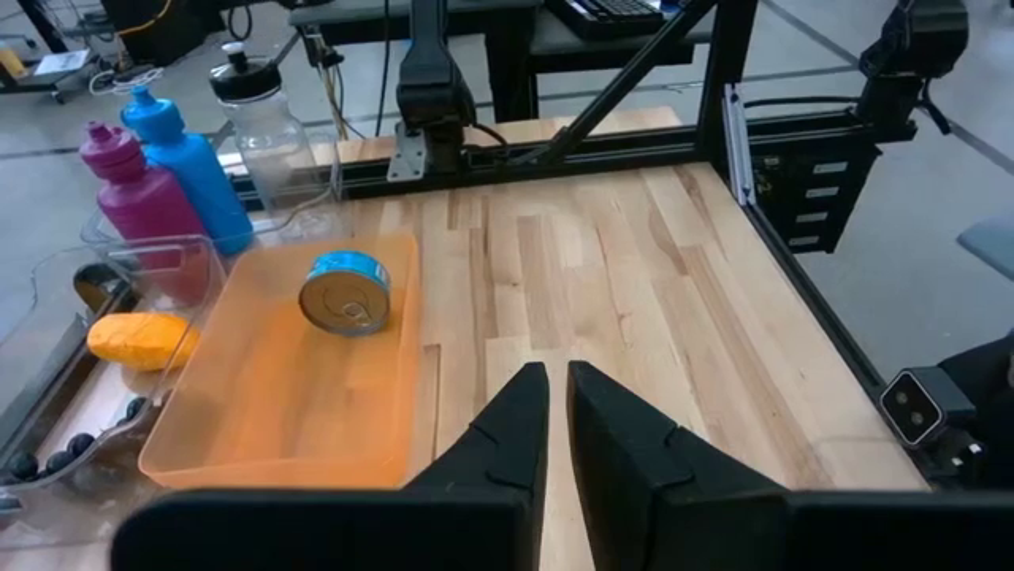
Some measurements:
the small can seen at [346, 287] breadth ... 8.2 centimetres
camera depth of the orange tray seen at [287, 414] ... 45.9 centimetres
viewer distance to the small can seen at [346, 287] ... 48.1 centimetres
